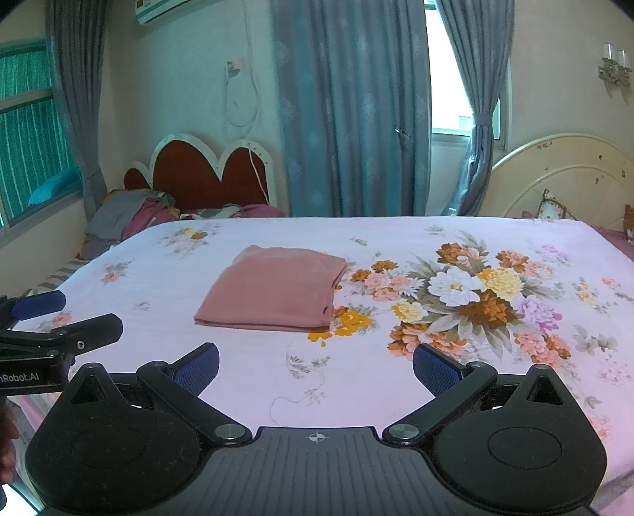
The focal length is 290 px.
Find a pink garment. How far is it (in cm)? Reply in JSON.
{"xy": [278, 289], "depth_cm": 55.7}
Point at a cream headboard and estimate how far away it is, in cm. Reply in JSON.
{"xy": [542, 164], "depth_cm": 127.1}
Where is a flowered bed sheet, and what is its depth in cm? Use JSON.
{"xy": [509, 294], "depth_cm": 52.0}
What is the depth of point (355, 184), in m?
1.66
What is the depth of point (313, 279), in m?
0.59
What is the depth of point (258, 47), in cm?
140.9
